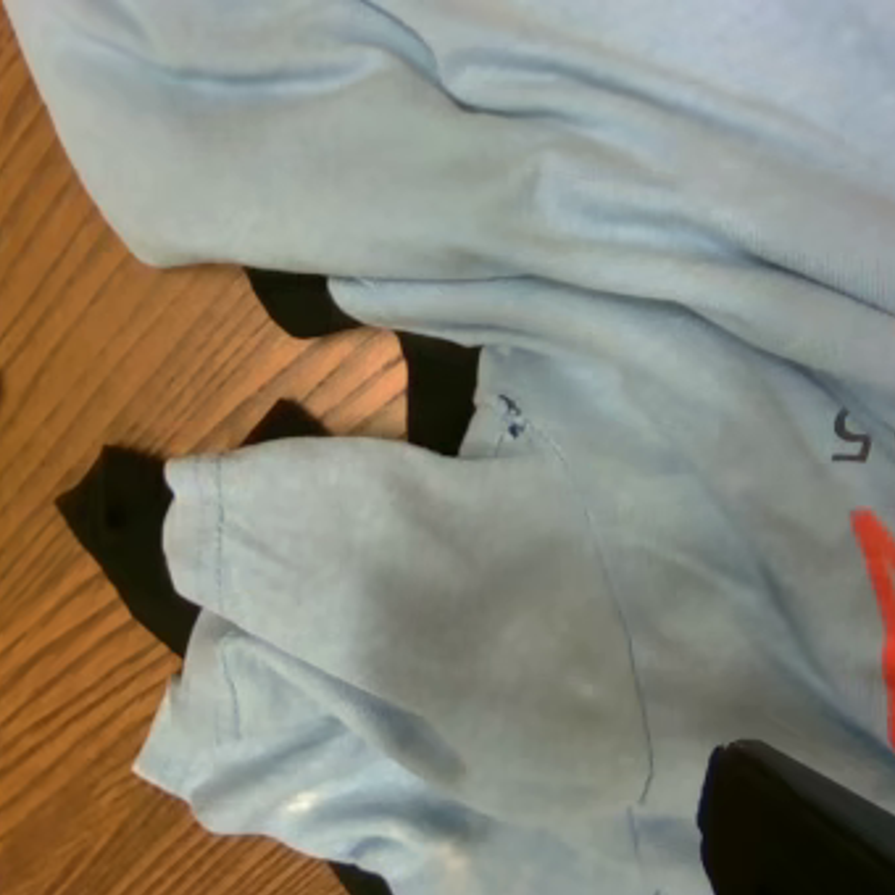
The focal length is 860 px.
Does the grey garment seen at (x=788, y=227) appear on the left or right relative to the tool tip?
right
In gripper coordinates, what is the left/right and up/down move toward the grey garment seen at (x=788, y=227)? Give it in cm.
right by 9.4 cm; up by 4.4 cm
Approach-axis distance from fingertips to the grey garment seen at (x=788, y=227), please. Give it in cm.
around 11.0 cm
